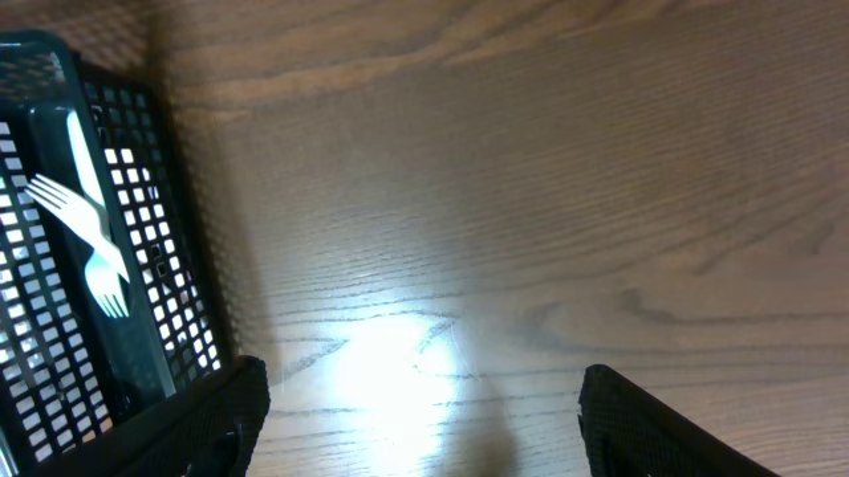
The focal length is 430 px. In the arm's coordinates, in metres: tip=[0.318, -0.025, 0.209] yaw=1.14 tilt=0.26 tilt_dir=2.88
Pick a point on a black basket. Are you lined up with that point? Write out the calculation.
Black basket: pixel (93, 366)
Spot straight below the gripper: (436, 231)
Error right in the image ≈ -0.266 m
Error up in the image ≈ -0.108 m
Image right, in the arm's axes = (cos(yaw), sin(yaw)) = (cos(1.14), sin(1.14)) = (0.418, 0.909)
Image up, in the arm's axes = (-sin(yaw), cos(yaw)) = (-0.909, 0.418)
Move = error right · image right + error up · image up = -0.266 · (0.418, 0.909) + (-0.108) · (-0.909, 0.418) = (-0.013, -0.287) m
New position = tip + move = (0.318, -0.025) + (-0.013, -0.287) = (0.305, -0.312) m
Distance to move = √((-0.013)² + (-0.287)²) = 0.287 m
Lined up (within 0.02 m)? 0.287 ≥ 0.02, so no
